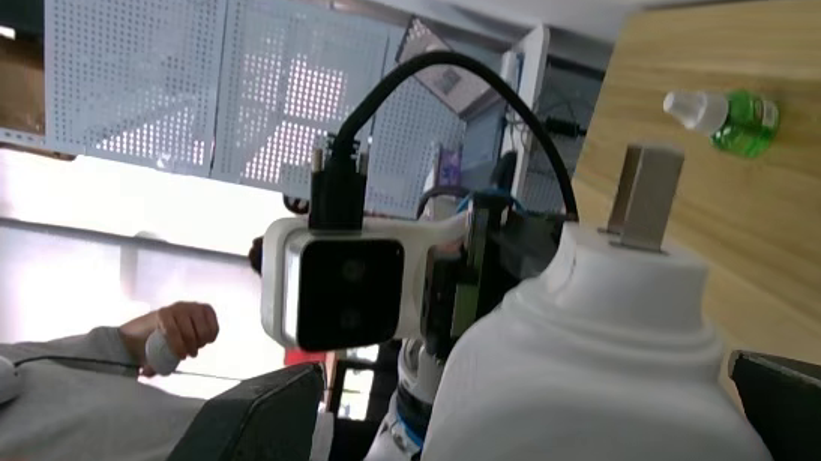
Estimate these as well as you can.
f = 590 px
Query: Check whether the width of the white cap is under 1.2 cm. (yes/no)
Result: No
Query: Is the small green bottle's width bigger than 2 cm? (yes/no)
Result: Yes
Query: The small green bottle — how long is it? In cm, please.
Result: 7.9 cm
